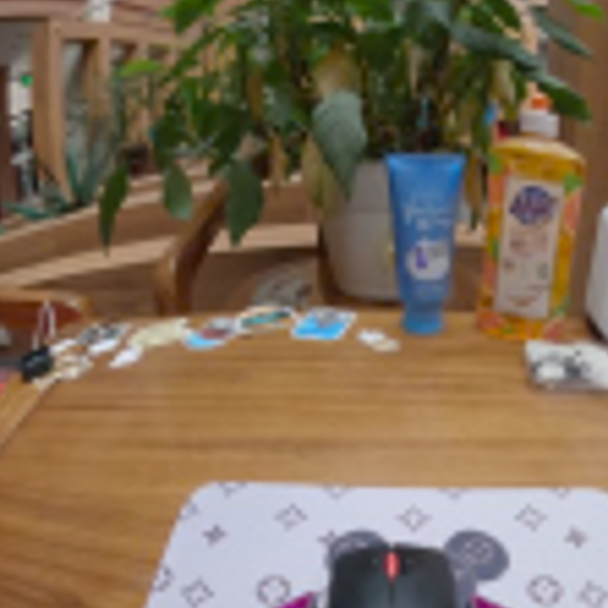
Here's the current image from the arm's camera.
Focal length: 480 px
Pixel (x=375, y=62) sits 0.85 metres from the camera.
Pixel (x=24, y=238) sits 2.21 metres from the camera.
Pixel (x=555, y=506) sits 0.22 metres from the camera.
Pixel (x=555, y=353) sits 0.36 metres from the camera.
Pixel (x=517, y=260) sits 0.38 metres from the camera.
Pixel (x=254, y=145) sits 0.96 metres from the camera.
